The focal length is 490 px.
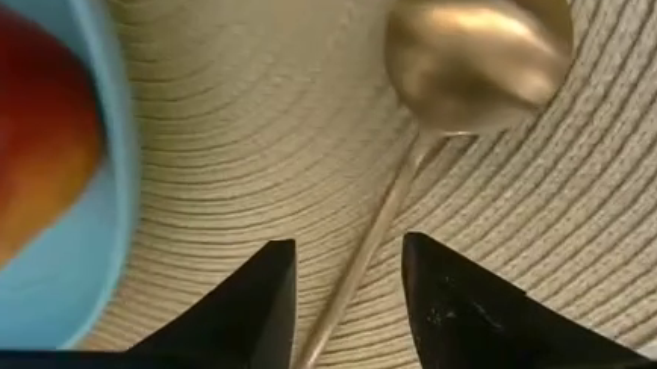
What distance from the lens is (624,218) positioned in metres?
0.132

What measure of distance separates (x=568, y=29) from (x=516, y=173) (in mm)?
37

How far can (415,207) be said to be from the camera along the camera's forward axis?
0.141 meters

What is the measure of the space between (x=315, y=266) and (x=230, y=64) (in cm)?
6.8

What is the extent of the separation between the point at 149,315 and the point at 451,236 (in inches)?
4.63

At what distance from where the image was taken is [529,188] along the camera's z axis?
0.428ft

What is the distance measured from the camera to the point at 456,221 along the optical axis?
13.9 centimetres

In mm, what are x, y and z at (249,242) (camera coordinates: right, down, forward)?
(-26, 19, 160)

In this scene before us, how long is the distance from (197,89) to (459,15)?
0.245 ft

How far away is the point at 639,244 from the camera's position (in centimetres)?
13.4

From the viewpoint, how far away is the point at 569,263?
0.462ft

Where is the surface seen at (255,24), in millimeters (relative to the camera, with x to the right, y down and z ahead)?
(-20, -43, 128)

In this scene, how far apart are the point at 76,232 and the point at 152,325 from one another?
0.155ft

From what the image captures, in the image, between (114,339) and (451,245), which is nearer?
(451,245)

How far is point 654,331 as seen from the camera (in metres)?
0.144

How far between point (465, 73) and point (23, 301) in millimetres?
183

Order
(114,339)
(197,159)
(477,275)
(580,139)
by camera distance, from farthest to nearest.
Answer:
1. (114,339)
2. (197,159)
3. (580,139)
4. (477,275)

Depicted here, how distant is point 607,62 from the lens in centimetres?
11.3

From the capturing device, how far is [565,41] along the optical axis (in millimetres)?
112

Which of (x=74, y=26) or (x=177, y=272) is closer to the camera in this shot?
(x=74, y=26)

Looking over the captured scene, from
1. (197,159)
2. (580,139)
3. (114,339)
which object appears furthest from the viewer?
(114,339)

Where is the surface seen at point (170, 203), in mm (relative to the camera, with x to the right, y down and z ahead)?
(-53, 6, 161)

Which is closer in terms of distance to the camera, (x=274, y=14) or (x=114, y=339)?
(x=274, y=14)
